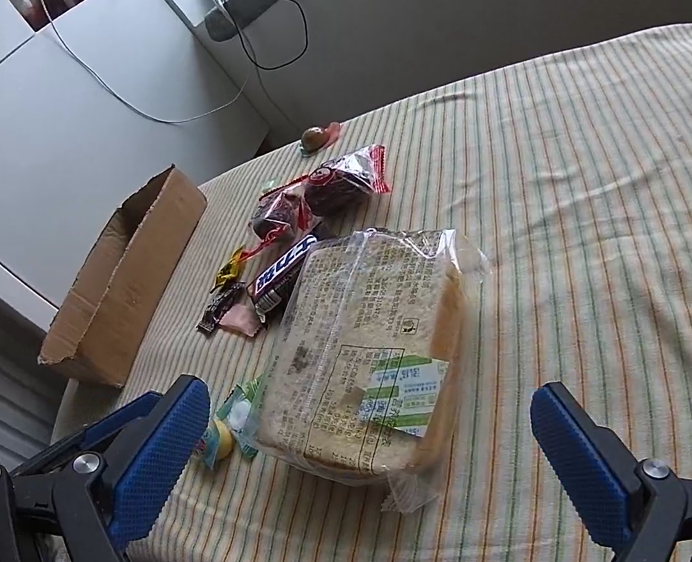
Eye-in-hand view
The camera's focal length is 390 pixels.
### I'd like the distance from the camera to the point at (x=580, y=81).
23.2cm

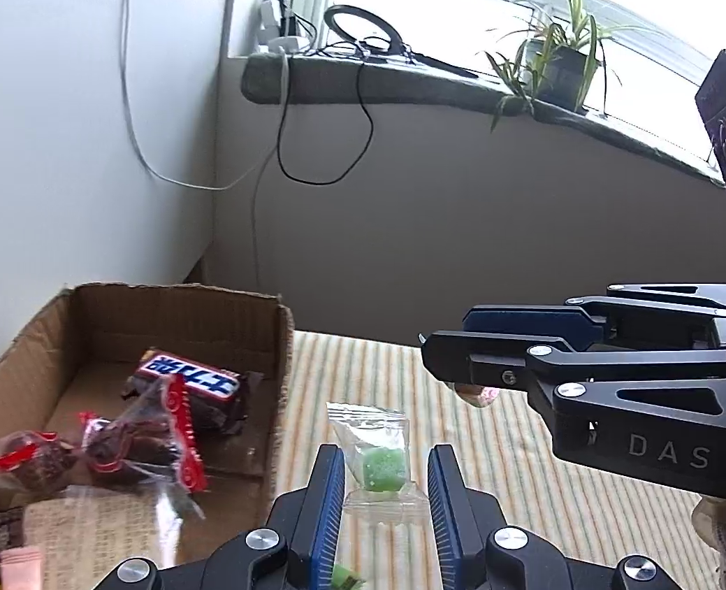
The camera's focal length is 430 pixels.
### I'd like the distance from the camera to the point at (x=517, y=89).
53.2cm

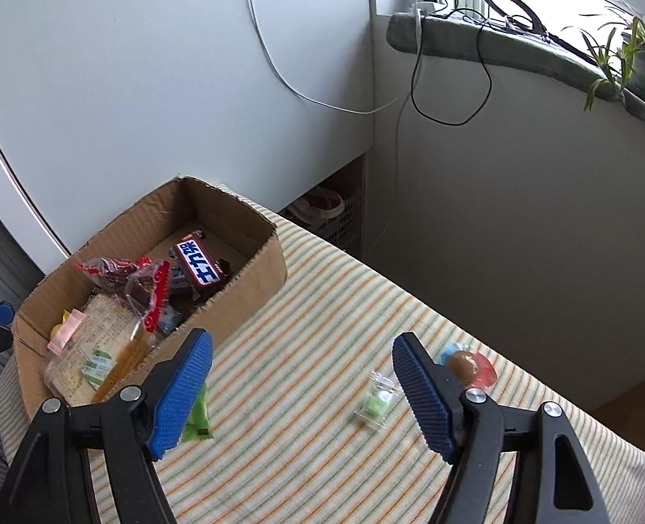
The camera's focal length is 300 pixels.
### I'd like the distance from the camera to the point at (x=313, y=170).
54.4cm

